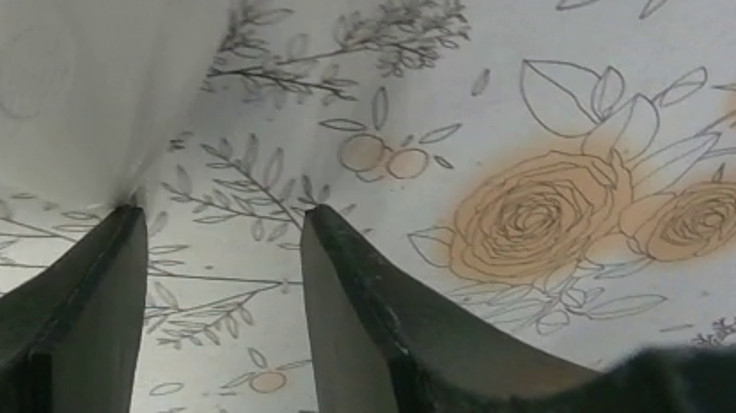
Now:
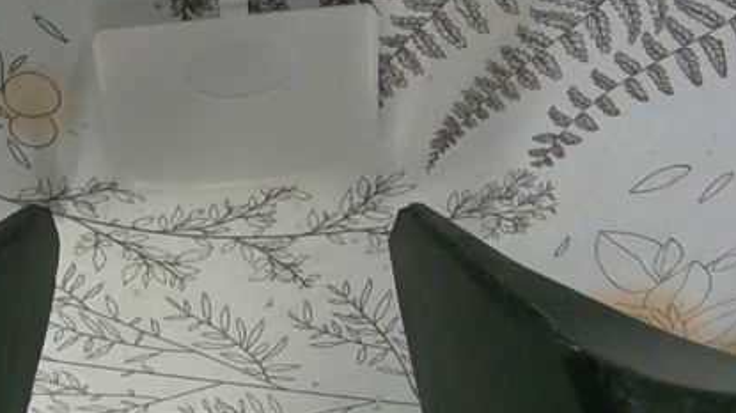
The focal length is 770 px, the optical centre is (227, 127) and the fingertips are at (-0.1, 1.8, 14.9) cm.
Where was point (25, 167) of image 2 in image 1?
out of view
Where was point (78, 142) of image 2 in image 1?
out of view
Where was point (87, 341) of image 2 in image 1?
out of view
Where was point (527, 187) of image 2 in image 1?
[431, 6]
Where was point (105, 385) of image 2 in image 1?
out of view
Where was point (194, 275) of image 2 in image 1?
[37, 142]
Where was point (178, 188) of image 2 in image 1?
out of view
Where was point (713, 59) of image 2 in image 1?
out of view
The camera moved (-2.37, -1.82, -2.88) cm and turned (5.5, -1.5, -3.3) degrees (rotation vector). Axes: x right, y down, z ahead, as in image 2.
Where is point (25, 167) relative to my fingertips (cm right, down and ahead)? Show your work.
In image 1: out of view, so can't triangulate
Estimated depth: about 14.7 cm
Right of the camera = (x - centre x) * depth / focal length = (25 - 227) * 14.7 / 770 = -3.9 cm
Down from the camera = (y - centre y) * depth / focal length = (167 - 127) * 14.7 / 770 = 0.8 cm
From the fingertips = (right, down, depth) - fingertips = (-3.9, 0.8, 14.7) - (-0.1, 1.8, 14.9) = (-3.8, -1.0, -0.2) cm
If I closed now, would that point be between the fingertips? maybe
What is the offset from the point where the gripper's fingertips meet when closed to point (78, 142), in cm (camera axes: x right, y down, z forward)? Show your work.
In image 1: out of view, so can't triangulate
Estimated depth: about 14.5 cm
Right of the camera = (x - centre x) * depth / focal length = (78 - 227) * 14.5 / 770 = -2.8 cm
Down from the camera = (y - centre y) * depth / focal length = (142 - 127) * 14.5 / 770 = 0.3 cm
From the fingertips = (right, down, depth) - fingertips = (-2.8, 0.3, 14.5) - (-0.1, 1.8, 14.9) = (-2.7, -1.5, -0.4) cm
If I closed now, would that point be between the fingertips? maybe
